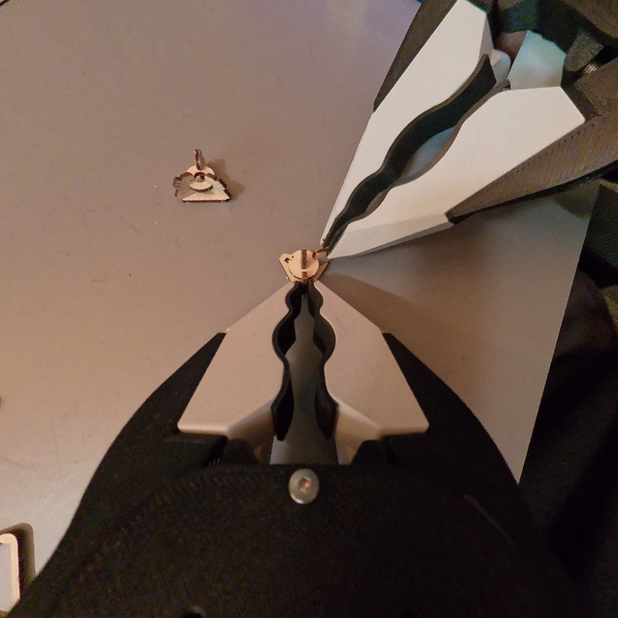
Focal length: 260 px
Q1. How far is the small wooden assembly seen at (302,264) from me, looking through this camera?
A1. 15 cm.

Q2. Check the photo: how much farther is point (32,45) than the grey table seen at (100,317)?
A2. 3 cm.

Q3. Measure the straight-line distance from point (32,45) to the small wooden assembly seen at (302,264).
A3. 24 cm.

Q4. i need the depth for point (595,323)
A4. 26 cm.

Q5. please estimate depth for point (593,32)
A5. 7 cm.

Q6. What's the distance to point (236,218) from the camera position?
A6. 16 cm.

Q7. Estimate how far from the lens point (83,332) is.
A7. 14 cm.

